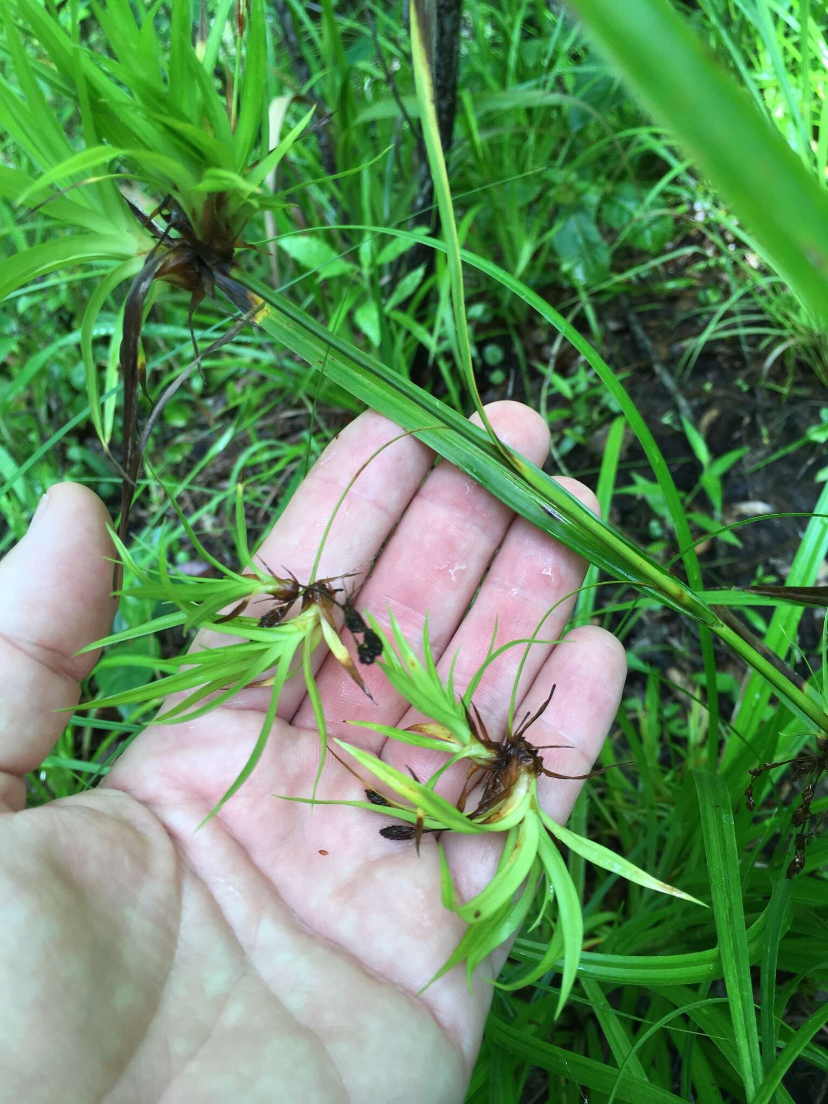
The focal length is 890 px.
Query: depth from camera for point (17,680)
No need to be exact.
Result: 0.20 m
Query: Give the depth of the clump of grass seen at (487,815) relative to the camera. No need to be exact.
Result: 0.20 m
Query: What depth does the camera see point (591,722) at? No need to be exact.
Result: 0.22 m
Query: depth of point (232,216)
No need to be exact.
Result: 0.19 m
